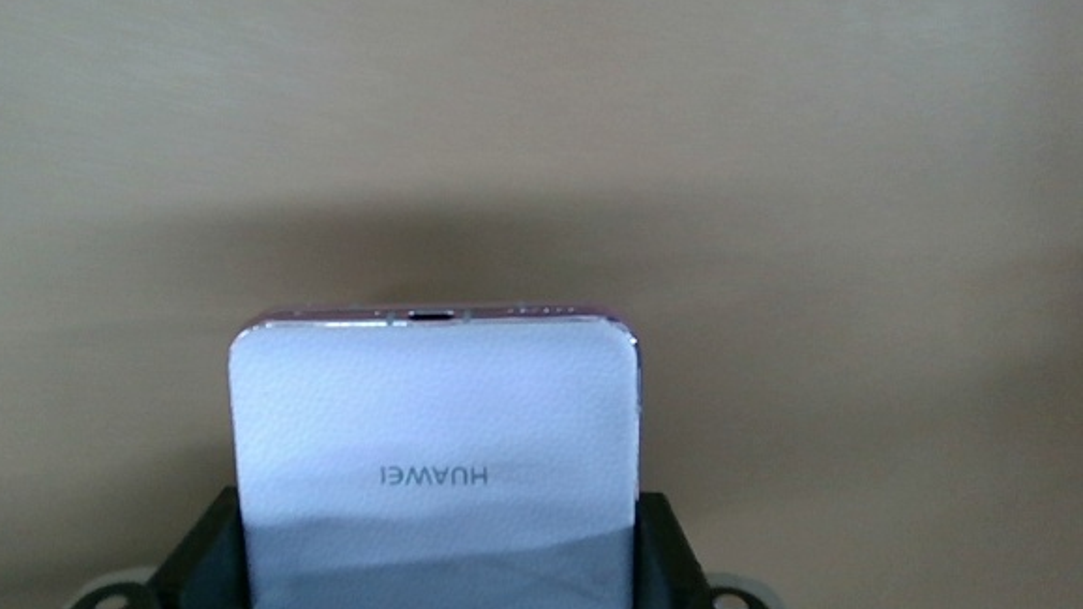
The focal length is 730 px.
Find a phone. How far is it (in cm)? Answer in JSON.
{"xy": [439, 458], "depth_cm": 12.6}
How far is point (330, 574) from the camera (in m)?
0.130
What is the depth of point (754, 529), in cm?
25.1
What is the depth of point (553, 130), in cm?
21.5
